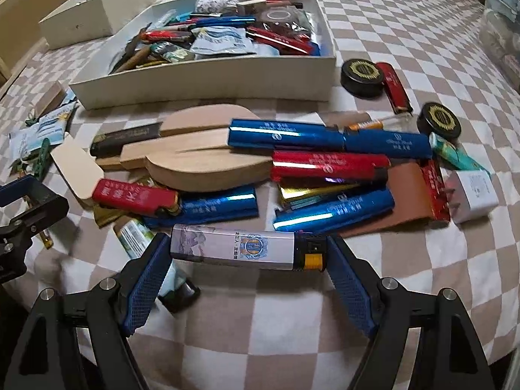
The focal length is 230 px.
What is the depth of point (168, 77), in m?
0.20
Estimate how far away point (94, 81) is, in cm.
20.7
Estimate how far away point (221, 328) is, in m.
0.11
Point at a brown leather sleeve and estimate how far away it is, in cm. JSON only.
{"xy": [406, 185], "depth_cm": 13.5}
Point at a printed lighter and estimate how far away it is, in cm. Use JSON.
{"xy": [331, 216], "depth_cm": 13.2}
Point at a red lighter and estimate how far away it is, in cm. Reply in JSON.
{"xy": [132, 197], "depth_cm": 14.8}
